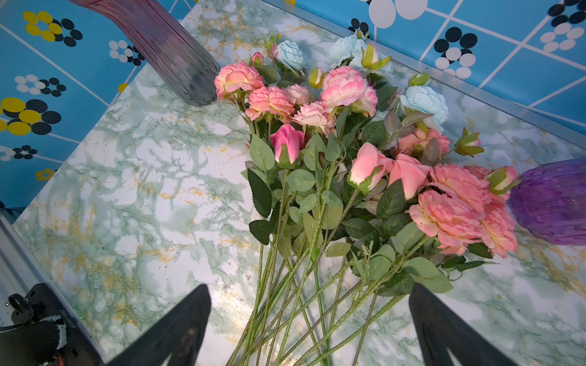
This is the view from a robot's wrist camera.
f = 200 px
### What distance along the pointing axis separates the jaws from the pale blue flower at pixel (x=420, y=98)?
220 mm.

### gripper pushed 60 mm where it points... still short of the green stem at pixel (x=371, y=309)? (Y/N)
Y.

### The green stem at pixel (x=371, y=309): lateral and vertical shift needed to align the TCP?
Right: 93 mm and down: 196 mm.

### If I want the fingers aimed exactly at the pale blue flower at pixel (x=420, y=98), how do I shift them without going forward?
Right: 147 mm and up: 56 mm.

